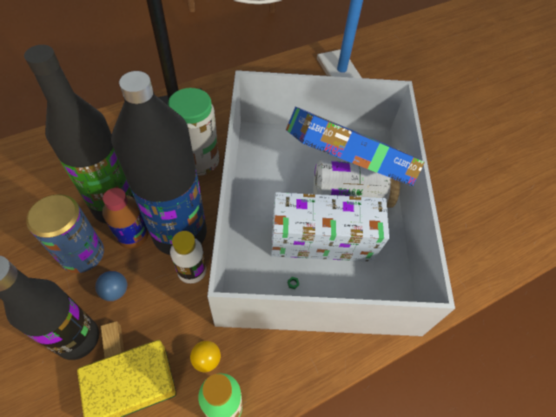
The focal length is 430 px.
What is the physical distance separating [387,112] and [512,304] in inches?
35.41

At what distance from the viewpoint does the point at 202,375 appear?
0.58 meters

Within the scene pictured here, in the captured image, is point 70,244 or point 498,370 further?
point 498,370

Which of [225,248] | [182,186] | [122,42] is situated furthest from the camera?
[122,42]

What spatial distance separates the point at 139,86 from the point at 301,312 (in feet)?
1.08

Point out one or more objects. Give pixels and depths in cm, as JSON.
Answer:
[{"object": "jar", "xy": [199, 126], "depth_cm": 65.3}, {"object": "bottle", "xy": [221, 396], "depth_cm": 44.7}, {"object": "sponge", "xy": [126, 381], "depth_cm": 53.8}]

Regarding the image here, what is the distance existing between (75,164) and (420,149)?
493 millimetres

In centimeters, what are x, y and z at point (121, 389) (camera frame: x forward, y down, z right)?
(53.3, 22.4, -19.4)

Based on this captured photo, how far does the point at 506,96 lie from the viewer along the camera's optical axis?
0.90 m

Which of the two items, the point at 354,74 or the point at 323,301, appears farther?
the point at 354,74

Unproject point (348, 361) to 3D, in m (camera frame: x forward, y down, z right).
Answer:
(0.602, 0.214, 0.099)

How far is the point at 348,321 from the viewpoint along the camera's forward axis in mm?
582

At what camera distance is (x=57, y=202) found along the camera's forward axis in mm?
574

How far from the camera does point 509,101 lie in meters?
0.90

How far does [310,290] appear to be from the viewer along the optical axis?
0.65m

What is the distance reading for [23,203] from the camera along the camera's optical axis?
2.332 feet

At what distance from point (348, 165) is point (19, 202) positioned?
54.2 centimetres

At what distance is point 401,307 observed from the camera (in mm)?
527
